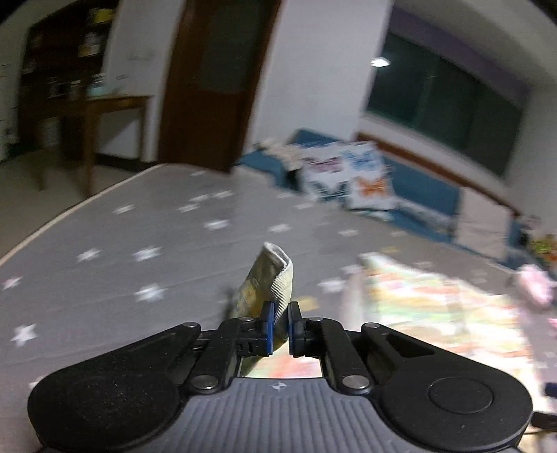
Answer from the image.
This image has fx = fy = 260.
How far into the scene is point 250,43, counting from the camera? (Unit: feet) Roughly 5.4 ft from the viewpoint.
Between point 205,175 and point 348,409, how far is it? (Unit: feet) I'd say 1.8 ft.
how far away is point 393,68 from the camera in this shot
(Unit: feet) Point 393,68 sits about 6.3 ft away.
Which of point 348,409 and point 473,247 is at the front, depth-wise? That would be point 348,409.
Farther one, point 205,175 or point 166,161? Point 166,161.
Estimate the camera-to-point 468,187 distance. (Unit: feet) 6.6 ft from the camera.
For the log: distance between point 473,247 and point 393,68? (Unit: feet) My estimate is 5.9 ft.
